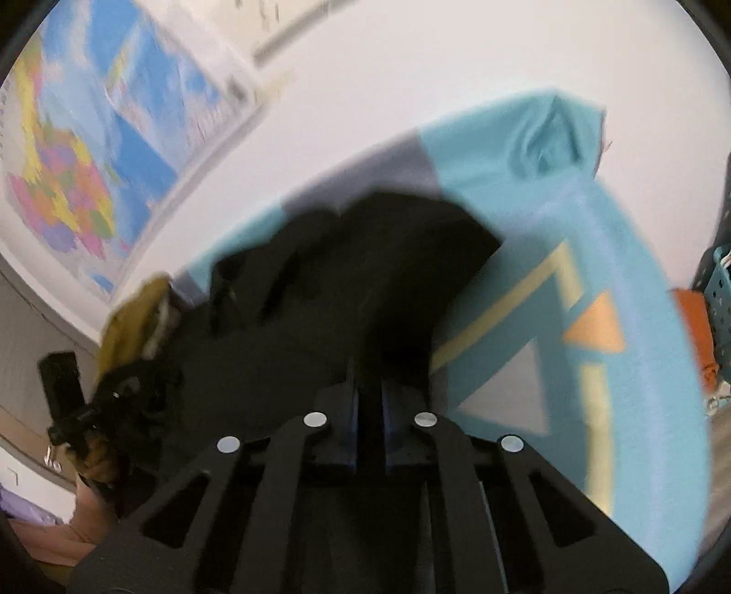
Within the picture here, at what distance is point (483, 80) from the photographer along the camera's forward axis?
196 millimetres

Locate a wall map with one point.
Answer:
(92, 182)

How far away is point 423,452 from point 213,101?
0.367m

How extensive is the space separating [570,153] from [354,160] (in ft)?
0.763

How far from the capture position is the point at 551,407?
0.107 metres

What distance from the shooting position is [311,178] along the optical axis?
1.032 feet

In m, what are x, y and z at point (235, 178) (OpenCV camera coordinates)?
(-0.173, -0.158, 0.320)

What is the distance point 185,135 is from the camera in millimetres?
261

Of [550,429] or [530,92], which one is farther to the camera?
[530,92]

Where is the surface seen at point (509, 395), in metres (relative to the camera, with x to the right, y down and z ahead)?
(0.072, 0.049, 0.124)

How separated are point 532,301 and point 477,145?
0.178 metres

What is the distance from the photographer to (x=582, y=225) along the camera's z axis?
0.139 m

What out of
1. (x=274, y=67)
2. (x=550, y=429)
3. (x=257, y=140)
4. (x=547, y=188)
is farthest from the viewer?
(x=257, y=140)

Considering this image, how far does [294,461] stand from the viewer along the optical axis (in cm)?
6.2

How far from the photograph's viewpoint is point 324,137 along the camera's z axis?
27.2 cm

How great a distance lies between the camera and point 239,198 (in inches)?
13.63

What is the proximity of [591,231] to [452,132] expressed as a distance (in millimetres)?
167

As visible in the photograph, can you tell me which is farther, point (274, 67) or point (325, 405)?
point (274, 67)
